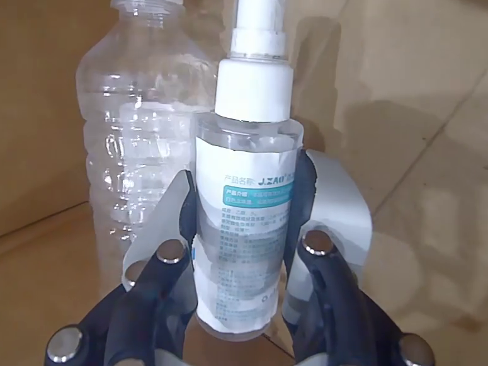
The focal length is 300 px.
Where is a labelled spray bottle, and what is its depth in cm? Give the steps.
Location: (246, 144)
Edge pixels: (195, 143), (296, 159)
Size in the image = sqrt((296 - 195)**2 + (159 - 143)**2) = 102 px
Physical size ~ 3.5 cm
Distance from the camera = focal length * physical size / size in the image = 300 * 3.5 / 102 = 10.3 cm
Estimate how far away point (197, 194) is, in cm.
11.5
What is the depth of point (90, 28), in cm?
15.9
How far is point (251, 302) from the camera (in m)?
0.118
